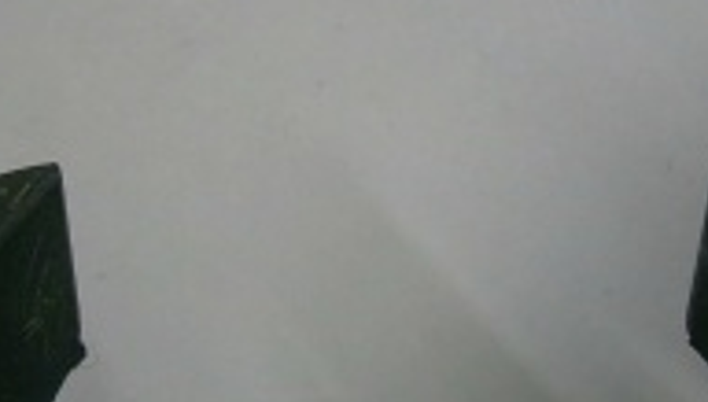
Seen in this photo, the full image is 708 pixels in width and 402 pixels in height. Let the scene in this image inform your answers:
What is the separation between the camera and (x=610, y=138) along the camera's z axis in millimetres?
152

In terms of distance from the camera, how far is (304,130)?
0.17 m

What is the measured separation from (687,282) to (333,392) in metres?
0.06

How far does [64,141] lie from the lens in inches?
7.21

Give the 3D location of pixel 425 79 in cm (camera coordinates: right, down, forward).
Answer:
(1.5, -2.5, 16.9)

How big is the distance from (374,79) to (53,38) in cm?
8.8

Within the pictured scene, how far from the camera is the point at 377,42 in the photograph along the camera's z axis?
178mm

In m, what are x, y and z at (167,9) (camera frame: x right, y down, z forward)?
(-0.046, -0.047, 0.199)

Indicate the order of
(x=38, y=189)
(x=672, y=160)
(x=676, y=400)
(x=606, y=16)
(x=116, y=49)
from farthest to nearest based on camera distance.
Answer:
(x=116, y=49) > (x=606, y=16) > (x=672, y=160) > (x=676, y=400) > (x=38, y=189)

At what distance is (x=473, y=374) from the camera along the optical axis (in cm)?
13.4

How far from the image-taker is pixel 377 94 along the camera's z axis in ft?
0.56

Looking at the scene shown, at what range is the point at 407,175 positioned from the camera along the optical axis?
158 mm

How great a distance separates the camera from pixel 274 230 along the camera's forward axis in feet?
0.52

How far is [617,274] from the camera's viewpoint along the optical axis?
13.8 cm

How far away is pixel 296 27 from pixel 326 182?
45mm

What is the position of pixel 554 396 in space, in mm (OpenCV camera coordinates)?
(32, 32, 129)

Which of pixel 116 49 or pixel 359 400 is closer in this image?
pixel 359 400

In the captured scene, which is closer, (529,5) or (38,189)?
(38,189)

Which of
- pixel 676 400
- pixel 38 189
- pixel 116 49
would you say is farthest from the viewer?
pixel 116 49

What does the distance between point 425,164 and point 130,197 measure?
2.50 inches

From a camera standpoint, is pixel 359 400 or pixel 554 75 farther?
pixel 554 75

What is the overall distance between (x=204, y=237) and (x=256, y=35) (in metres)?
0.05

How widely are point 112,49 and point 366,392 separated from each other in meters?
0.11
